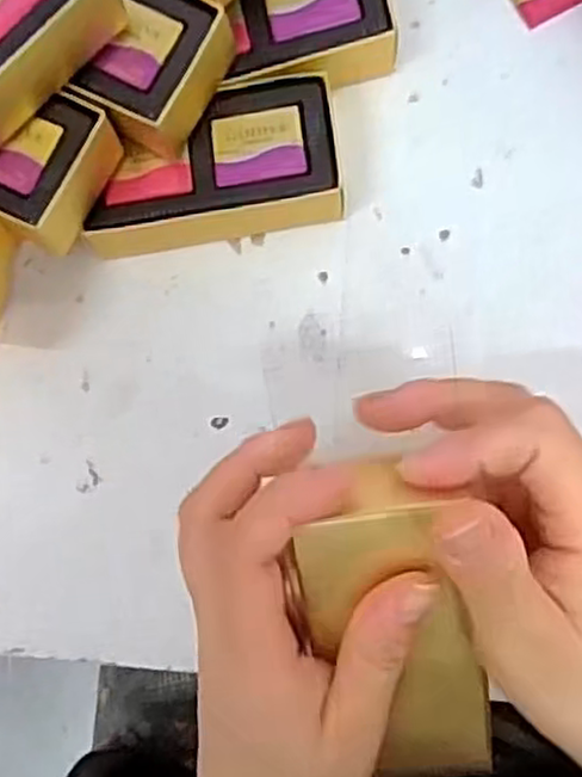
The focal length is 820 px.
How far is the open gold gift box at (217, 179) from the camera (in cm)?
36.8
